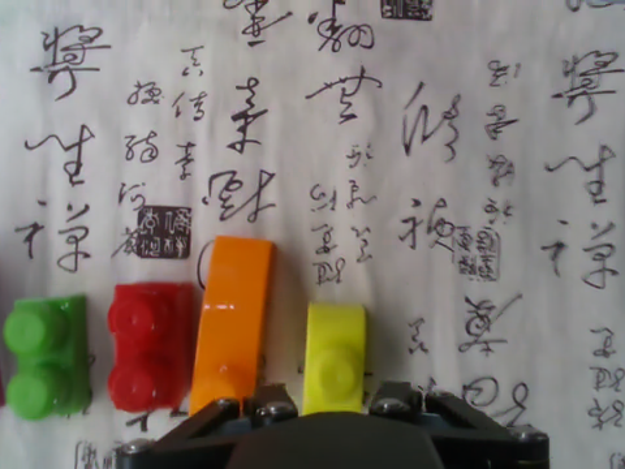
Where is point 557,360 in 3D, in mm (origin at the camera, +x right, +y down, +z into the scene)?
(144, 74, 340)

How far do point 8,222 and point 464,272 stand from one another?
0.263 metres

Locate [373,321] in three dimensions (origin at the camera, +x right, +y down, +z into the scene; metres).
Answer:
(0.035, 0.050, 0.341)

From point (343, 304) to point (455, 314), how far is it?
66 millimetres

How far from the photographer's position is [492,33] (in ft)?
1.141

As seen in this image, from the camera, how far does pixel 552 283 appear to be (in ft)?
1.123

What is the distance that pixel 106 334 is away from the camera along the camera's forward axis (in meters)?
0.342

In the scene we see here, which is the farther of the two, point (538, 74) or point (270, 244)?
point (538, 74)

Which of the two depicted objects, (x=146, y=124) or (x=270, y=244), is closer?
(x=270, y=244)

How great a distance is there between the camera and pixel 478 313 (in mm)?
342

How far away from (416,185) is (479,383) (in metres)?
0.122

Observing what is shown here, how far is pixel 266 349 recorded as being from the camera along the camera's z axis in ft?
1.119

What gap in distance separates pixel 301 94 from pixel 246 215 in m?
0.078

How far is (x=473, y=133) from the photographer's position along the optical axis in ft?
1.136

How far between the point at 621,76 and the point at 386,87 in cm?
14.2

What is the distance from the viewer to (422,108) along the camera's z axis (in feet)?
1.137

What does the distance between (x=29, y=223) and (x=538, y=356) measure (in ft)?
0.995

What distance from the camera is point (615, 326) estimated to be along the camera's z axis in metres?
0.340

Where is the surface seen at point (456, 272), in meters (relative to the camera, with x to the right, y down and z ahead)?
(0.085, 0.023, 0.343)

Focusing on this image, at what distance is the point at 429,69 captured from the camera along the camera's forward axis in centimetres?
34.7
